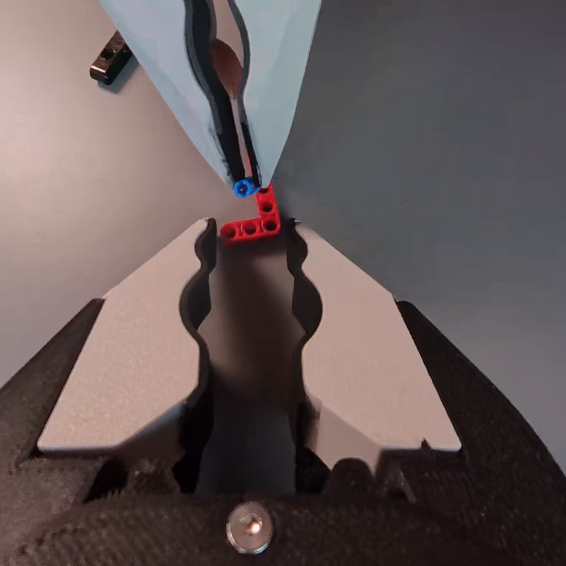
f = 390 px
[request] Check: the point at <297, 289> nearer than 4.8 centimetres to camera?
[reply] no
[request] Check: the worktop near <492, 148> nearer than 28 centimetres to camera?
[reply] yes
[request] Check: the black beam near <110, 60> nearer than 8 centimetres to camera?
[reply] no
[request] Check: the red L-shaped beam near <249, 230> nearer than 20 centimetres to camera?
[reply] yes
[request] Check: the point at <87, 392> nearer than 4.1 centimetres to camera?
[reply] no
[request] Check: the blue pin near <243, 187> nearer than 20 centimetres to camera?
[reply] yes
